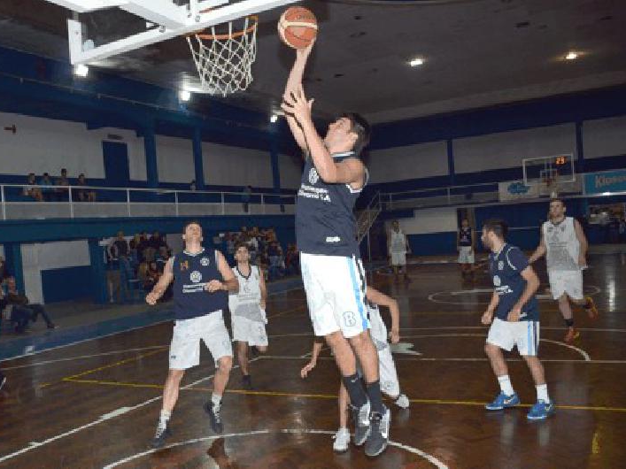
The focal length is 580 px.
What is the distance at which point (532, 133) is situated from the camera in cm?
3043

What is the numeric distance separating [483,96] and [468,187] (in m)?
5.13

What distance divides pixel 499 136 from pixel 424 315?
71.5 ft

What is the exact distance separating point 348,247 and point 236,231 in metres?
19.9

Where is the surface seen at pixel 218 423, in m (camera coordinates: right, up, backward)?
(-0.91, -1.82, -5.53)

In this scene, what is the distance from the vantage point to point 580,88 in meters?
26.7

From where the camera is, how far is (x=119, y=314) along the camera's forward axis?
15.1 metres

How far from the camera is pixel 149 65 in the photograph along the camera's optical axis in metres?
18.2

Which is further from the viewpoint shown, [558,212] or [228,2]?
[558,212]

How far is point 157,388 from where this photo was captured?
7.61m

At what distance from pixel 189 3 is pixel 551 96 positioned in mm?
25186

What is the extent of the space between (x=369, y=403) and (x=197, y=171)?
20.1m

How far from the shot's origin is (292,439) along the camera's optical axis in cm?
518

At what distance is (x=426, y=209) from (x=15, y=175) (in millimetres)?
20219

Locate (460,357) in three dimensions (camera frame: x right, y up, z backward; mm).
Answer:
(2062, -1724, -8084)

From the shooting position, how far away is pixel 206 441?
532 cm

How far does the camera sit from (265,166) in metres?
31.8

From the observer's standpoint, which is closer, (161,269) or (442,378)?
(442,378)

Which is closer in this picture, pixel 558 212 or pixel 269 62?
pixel 558 212

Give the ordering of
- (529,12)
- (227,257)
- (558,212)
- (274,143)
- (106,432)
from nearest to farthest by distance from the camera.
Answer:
1. (106,432)
2. (558,212)
3. (529,12)
4. (227,257)
5. (274,143)

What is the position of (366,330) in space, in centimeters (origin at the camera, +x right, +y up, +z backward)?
(37, -66, -397)

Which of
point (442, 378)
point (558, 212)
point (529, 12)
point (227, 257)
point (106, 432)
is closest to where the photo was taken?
point (106, 432)

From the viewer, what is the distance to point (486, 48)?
19973 mm
